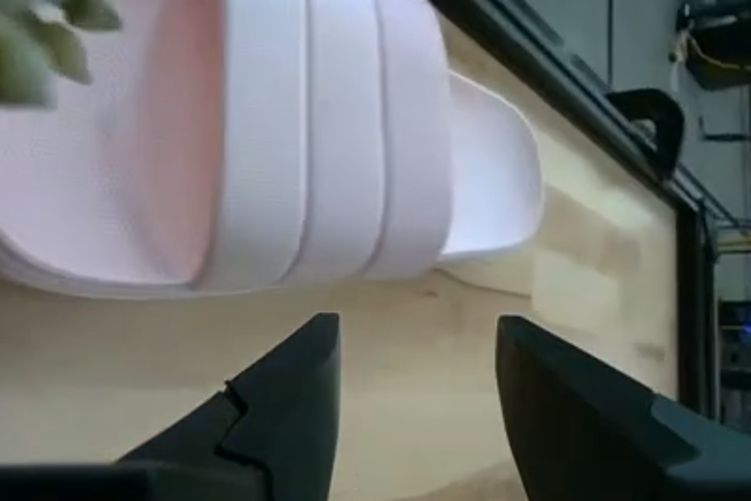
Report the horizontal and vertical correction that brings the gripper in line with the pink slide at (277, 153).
Getting the TCP in line with the pink slide takes 3.3 cm to the left and 2.1 cm up.
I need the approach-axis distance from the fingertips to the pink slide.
The fingertips would come level with the pink slide after a forward move of 5.7 cm.
